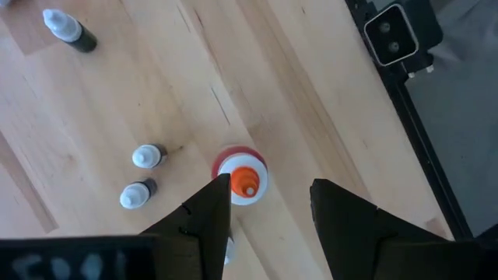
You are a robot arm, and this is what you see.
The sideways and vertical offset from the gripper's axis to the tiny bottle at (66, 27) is 5 inches left and 3 inches up.
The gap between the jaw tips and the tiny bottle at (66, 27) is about 7 inches.
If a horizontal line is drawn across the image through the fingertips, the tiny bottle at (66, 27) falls above it.
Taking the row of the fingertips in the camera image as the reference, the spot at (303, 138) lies above it.
